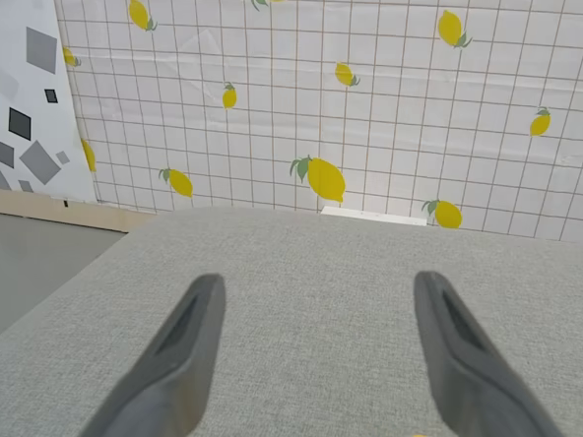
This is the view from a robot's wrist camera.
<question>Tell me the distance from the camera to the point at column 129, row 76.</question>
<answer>About 0.993 meters.</answer>
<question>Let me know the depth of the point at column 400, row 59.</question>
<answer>About 0.849 meters.</answer>
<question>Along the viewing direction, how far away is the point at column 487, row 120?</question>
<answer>About 0.852 meters.</answer>
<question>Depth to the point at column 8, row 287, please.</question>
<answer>About 0.976 meters.</answer>
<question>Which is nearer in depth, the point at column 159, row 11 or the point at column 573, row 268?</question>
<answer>The point at column 573, row 268.</answer>
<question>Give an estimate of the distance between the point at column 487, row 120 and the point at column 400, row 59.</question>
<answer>About 0.189 meters.</answer>
